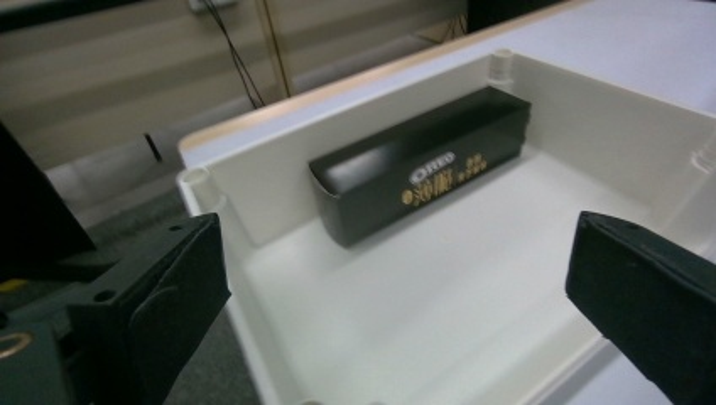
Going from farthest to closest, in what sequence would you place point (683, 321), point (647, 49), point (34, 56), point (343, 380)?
point (34, 56) > point (647, 49) > point (343, 380) > point (683, 321)

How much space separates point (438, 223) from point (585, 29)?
0.423m

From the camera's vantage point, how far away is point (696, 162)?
0.225 metres

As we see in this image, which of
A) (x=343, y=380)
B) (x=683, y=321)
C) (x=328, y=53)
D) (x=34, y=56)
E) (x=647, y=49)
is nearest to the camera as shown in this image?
(x=683, y=321)

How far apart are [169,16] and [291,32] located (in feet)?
1.524

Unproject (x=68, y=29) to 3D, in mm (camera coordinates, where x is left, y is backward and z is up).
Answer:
(838, -1052, 501)

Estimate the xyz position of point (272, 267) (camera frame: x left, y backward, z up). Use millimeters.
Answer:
(65, -280, -49)

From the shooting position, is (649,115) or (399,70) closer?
(649,115)

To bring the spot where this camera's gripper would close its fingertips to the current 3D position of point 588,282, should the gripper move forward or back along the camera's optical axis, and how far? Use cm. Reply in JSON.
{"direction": "back", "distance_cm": 3.0}

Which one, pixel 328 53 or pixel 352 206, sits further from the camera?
pixel 328 53

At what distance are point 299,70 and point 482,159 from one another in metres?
1.443

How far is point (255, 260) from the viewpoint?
0.937 ft

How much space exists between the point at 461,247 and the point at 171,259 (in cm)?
22.9

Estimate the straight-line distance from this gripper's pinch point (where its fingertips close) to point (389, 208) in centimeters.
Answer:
16.4

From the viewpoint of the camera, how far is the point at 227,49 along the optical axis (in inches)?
52.74

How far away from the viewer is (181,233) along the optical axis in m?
0.079

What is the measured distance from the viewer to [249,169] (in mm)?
261

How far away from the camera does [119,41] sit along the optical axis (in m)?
1.137

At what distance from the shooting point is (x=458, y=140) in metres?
0.277

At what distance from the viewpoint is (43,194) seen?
3.196ft

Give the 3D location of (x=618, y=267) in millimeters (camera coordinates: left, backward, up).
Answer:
(-54, -75, -13)

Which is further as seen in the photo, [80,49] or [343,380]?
[80,49]

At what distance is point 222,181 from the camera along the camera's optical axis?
254mm

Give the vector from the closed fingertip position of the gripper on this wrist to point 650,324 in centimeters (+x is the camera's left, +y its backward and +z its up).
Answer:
(-4.6, 4.5, -1.6)

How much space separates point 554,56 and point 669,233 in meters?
0.307

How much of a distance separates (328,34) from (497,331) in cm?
160.5

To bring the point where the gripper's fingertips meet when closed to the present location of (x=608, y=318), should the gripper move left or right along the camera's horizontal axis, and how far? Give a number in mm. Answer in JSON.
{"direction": "right", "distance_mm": 45}
